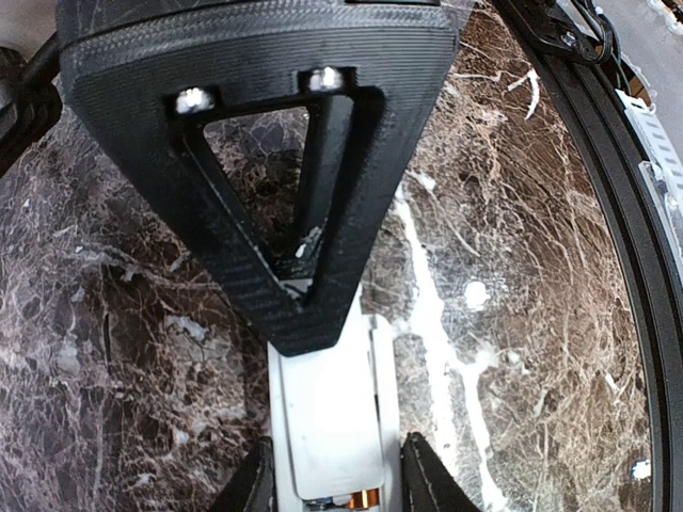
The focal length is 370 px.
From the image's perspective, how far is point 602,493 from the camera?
10.3cm

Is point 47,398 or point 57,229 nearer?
point 47,398

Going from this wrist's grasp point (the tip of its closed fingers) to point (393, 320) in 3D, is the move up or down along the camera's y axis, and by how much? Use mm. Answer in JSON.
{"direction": "up", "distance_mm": 32}

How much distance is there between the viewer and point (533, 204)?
5.90 inches

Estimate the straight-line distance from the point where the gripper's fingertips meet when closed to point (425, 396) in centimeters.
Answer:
3.8

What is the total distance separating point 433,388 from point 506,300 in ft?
0.150

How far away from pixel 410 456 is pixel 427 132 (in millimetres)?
134

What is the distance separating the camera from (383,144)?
0.207 feet

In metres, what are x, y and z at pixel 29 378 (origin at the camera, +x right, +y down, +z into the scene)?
(-0.115, 0.046, 0.101)

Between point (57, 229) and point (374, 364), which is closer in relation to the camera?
point (374, 364)

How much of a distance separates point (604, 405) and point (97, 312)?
0.679ft

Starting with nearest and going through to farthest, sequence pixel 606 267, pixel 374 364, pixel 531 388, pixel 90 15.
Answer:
pixel 90 15 → pixel 374 364 → pixel 531 388 → pixel 606 267

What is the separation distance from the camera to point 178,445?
0.333 feet

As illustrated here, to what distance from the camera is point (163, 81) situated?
0.045 m

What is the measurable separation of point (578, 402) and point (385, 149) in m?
0.132

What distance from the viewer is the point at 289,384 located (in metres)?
0.092

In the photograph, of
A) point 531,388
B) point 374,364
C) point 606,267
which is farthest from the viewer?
point 606,267

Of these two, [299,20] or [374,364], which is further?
[374,364]

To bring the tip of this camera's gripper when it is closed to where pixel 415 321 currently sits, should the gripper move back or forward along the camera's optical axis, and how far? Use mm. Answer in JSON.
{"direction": "forward", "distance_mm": 32}

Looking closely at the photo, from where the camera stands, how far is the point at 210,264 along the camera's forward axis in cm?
6.9

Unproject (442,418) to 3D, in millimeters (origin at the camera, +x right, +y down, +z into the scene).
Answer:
(37, 55, 113)

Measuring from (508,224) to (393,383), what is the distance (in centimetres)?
9.0

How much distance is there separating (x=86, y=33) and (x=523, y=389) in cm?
15.7

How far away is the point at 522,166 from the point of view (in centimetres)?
15.7

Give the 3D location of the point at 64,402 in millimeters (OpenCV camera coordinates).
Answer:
(-96, 52, 100)

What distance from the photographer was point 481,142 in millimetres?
160

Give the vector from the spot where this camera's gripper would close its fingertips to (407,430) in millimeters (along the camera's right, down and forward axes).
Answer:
(22, 3, 18)
